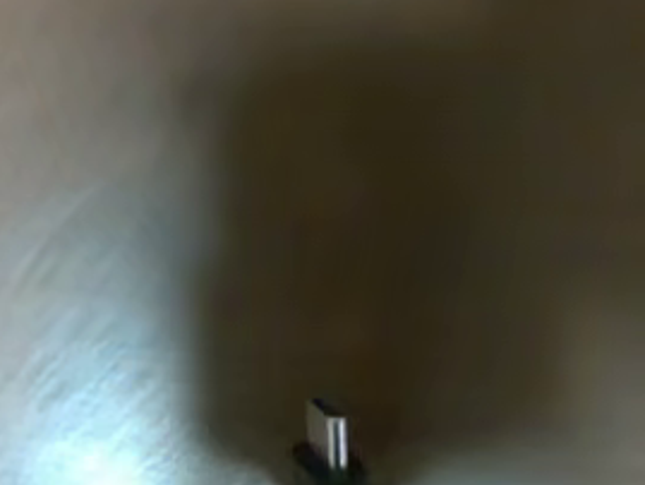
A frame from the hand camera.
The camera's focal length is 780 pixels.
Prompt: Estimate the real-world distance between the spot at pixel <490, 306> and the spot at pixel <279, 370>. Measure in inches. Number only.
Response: 1.1

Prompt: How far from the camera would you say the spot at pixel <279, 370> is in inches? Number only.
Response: 4.0

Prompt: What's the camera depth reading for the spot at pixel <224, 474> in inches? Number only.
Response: 4.1

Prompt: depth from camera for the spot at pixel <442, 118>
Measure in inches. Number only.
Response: 3.8

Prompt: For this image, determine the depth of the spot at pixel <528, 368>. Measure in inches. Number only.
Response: 4.0

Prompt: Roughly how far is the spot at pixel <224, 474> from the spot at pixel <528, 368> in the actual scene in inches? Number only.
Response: 1.7

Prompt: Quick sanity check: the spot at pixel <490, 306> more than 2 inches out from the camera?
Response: yes

